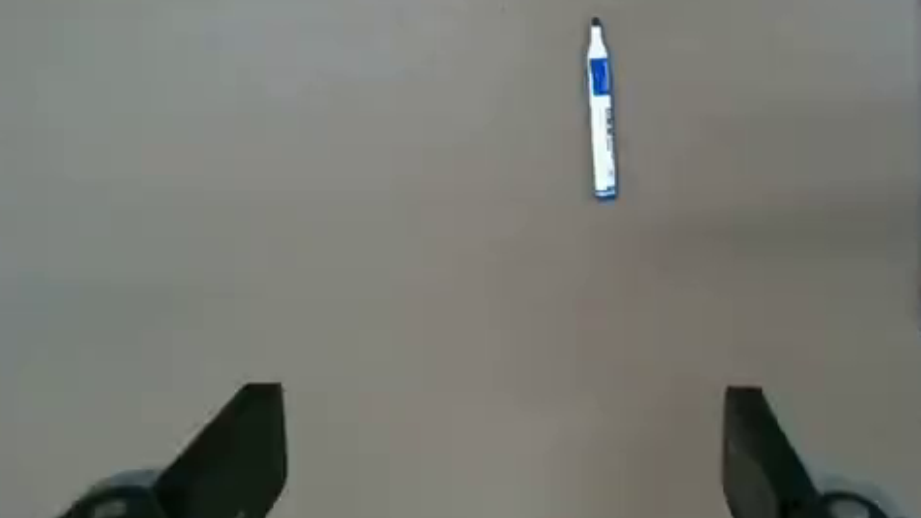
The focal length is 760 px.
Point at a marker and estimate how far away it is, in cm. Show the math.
Position in the image: (603, 109)
Opposite edges: (596, 18), (606, 200)
Span in the image = √((606 - 596)² + (200 - 18)²) = 182 px
True span ≈ 13.7 cm
Distance from the camera = focal length × true span / span in the image = 760 × 13.7 / 182 = 57.2 cm
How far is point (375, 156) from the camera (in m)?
0.587
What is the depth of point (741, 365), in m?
0.592
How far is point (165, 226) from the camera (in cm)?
60.3
